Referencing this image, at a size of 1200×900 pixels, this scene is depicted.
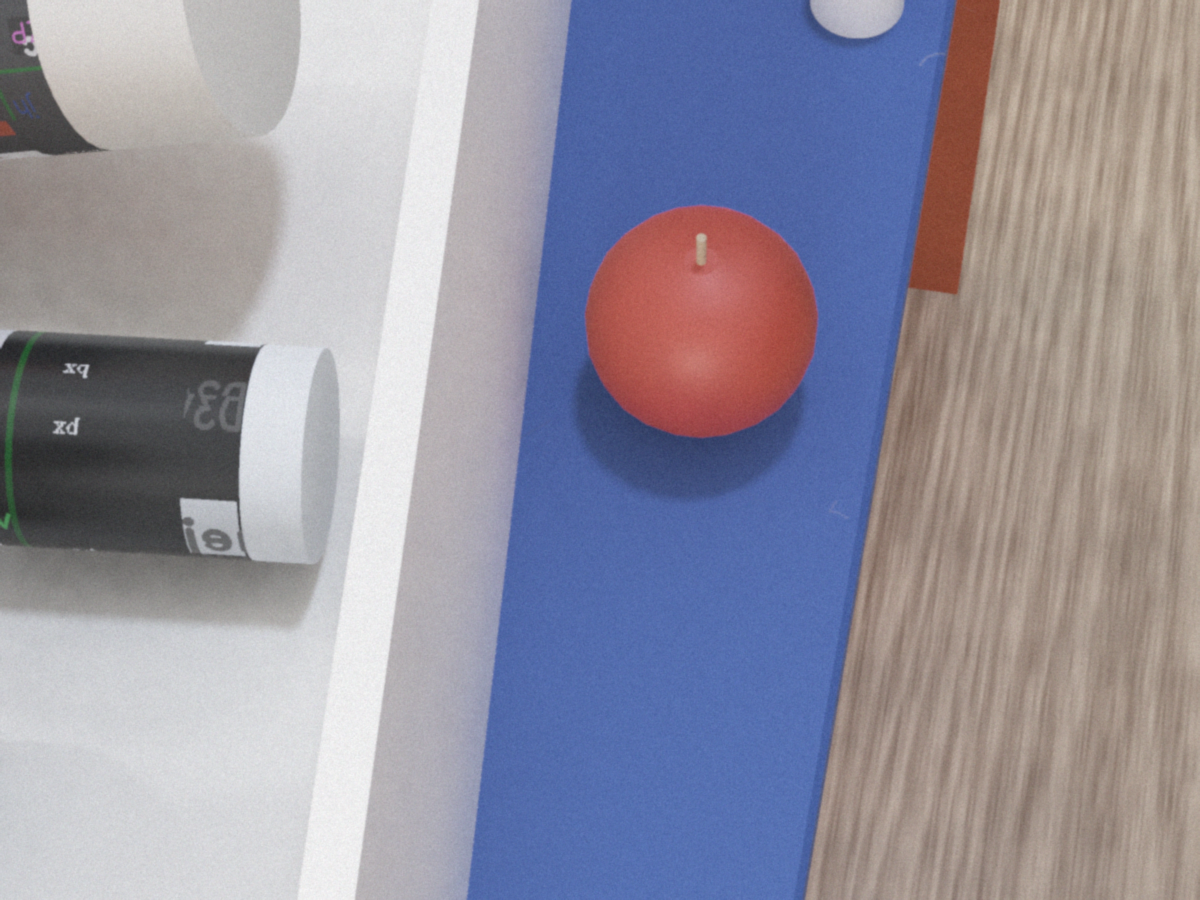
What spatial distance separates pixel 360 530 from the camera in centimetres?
51.7

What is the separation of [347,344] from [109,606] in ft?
0.318

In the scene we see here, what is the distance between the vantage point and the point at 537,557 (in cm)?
70.6

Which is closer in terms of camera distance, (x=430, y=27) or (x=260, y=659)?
(x=430, y=27)

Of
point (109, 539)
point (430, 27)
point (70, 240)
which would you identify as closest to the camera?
point (430, 27)

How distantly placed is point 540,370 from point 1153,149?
87.7cm

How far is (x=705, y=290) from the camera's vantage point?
68.1cm

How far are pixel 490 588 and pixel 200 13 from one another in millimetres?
155

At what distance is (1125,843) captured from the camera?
1327 mm

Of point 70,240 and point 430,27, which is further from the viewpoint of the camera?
point 70,240

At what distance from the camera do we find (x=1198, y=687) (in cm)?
136.8

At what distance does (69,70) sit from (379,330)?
0.390 feet

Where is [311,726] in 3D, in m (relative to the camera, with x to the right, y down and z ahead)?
(-0.072, 0.069, 0.681)

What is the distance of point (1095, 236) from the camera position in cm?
150.7

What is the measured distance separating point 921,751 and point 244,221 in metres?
0.682

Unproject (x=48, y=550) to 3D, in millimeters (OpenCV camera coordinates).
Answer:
(-142, 26, 708)

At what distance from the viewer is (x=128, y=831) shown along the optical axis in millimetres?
668

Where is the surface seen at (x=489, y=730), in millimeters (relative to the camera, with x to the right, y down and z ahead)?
(-27, 70, 682)

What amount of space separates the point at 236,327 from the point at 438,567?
0.193m

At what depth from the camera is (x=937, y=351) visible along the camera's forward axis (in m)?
1.473

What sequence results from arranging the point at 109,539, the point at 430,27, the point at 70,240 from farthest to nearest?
1. the point at 70,240
2. the point at 109,539
3. the point at 430,27

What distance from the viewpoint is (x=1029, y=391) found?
1.458m

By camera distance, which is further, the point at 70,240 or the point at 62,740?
the point at 70,240
